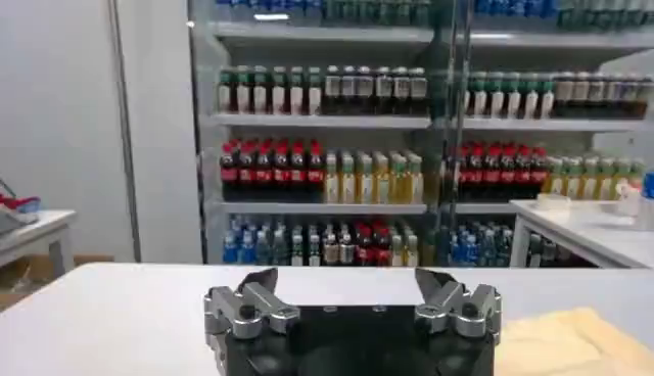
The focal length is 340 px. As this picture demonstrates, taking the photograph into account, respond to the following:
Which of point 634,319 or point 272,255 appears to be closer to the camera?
point 634,319

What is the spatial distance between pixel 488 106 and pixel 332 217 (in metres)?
0.85

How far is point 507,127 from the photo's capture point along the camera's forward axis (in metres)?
1.41

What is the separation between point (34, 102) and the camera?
1878 millimetres

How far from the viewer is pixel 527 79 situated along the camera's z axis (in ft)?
4.61

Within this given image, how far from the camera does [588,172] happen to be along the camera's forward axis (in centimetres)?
145.9

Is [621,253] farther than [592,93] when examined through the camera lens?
No

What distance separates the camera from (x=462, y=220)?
164.3 centimetres

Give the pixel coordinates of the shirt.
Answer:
(572, 342)

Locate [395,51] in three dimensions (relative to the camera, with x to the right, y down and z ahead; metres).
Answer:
(0.310, -0.643, 1.535)

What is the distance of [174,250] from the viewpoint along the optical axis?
2076 millimetres

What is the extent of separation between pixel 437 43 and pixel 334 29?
0.41 m

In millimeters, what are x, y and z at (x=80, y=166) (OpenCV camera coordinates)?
(-1448, -154, 1954)

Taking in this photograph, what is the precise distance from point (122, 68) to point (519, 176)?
2.10 meters

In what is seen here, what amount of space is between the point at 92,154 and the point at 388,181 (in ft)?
5.63

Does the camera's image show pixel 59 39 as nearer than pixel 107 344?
No

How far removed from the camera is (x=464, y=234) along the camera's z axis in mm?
1535

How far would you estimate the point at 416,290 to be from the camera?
59.6 cm
